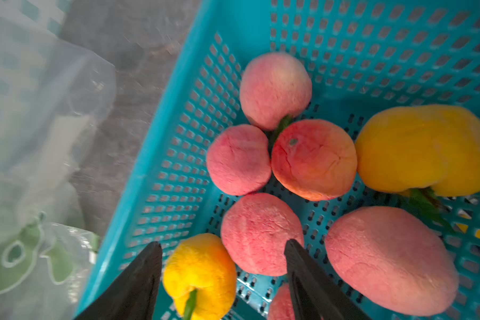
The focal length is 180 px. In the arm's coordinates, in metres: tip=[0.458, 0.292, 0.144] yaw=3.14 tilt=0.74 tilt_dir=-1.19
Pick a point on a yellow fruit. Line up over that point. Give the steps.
Yellow fruit: pixel (418, 146)
Going straight down, the gripper lands at: (245, 235)
Offset right in the image ~ 0.121 m
Offset up in the image ~ 0.061 m
Image right, in the arm's axes = (cos(yaw), sin(yaw)) = (cos(3.14), sin(3.14)) = (-1.000, 0.002)
Image up, in the arm's axes = (-sin(yaw), cos(yaw)) = (-0.002, -1.000)
Move = offset right * image right + offset up * image up = 0.121 * (-1.000, 0.002) + 0.061 * (-0.002, -1.000) = (-0.121, -0.061) m
Target = tip + move = (0.458, 0.292) + (-0.121, -0.061) = (0.337, 0.231) m
Distance to move = sqrt((-0.121)**2 + (-0.061)**2) = 0.136 m
Lined up already (within 0.02 m)? 0.136 >= 0.02, so no
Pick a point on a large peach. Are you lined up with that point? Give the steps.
Large peach: pixel (237, 156)
Going straight down, the gripper lands at: (245, 235)
Offset right in the image ~ -0.005 m
Offset up in the image ~ 0.062 m
Image right, in the arm's axes = (cos(yaw), sin(yaw)) = (cos(3.14), sin(3.14)) = (-1.000, 0.002)
Image up, in the arm's axes = (-sin(yaw), cos(yaw)) = (-0.002, -1.000)
Move = offset right * image right + offset up * image up = -0.005 * (-1.000, 0.002) + 0.062 * (-0.002, -1.000) = (0.005, -0.062) m
Target = tip + move = (0.458, 0.292) + (0.005, -0.062) = (0.463, 0.230) m
Distance to move = sqrt(0.005**2 + (-0.062)**2) = 0.062 m
Lined up (within 0.02 m)? 0.062 >= 0.02, so no
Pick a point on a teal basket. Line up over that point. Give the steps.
Teal basket: pixel (390, 54)
Going straight down, the gripper lands at: (245, 235)
Offset right in the image ~ 0.119 m
Offset up in the image ~ 0.133 m
Image right, in the arm's axes = (cos(yaw), sin(yaw)) = (cos(3.14), sin(3.14)) = (-1.000, 0.002)
Image up, in the arm's axes = (-sin(yaw), cos(yaw)) = (-0.002, -1.000)
Move = offset right * image right + offset up * image up = 0.119 * (-1.000, 0.002) + 0.133 * (-0.002, -1.000) = (-0.119, -0.133) m
Target = tip + move = (0.458, 0.292) + (-0.119, -0.133) = (0.339, 0.159) m
Distance to move = sqrt((-0.119)**2 + (-0.133)**2) = 0.178 m
Lined up already (within 0.02 m)? 0.178 >= 0.02, so no
